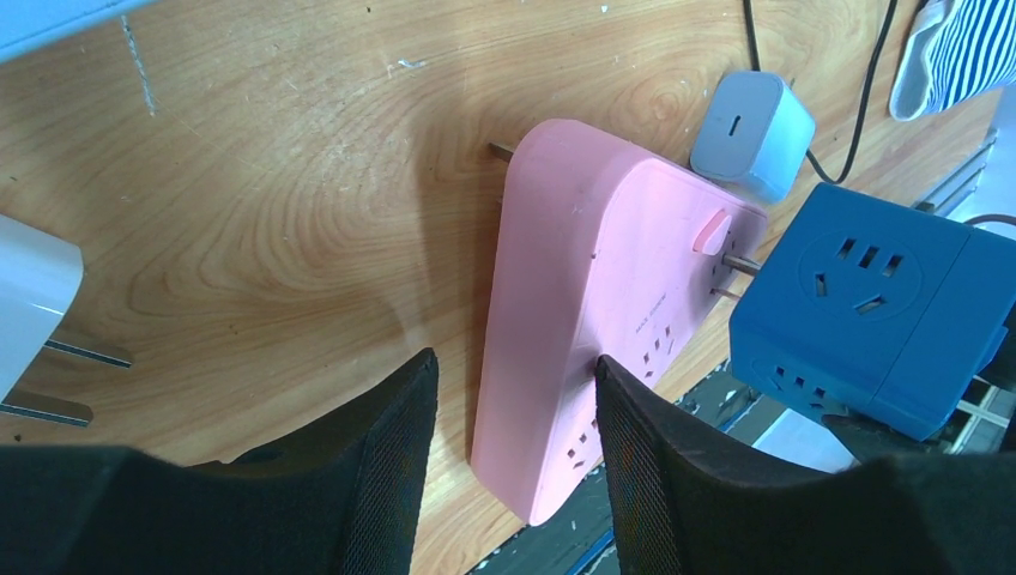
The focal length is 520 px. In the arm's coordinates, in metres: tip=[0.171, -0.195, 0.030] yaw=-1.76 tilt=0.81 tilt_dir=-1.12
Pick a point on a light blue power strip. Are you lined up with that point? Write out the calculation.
Light blue power strip: at (43, 30)
Spot straight below the gripper: (514, 356)
Offset right in the picture ≈ -0.082 m
Offset up in the picture ≈ 0.081 m
Picture right, in the arm's axes = (cos(yaw), sin(yaw)) = (cos(-1.76), sin(-1.76)) = (-0.188, -0.982)
Picture up, in the arm's axes = (-sin(yaw), cos(yaw)) = (0.982, -0.188)
Move = offset right × picture right + offset up × picture up = -0.082 × (-0.188, -0.982) + 0.081 × (0.982, -0.188) = (0.095, 0.065) m
New position = tip + move = (0.171, -0.195) + (0.095, 0.065) = (0.266, -0.130) m
Distance to move = √(0.095² + 0.065²) = 0.115 m
Lined up (within 0.02 m)? 0.115 ≥ 0.02, so no
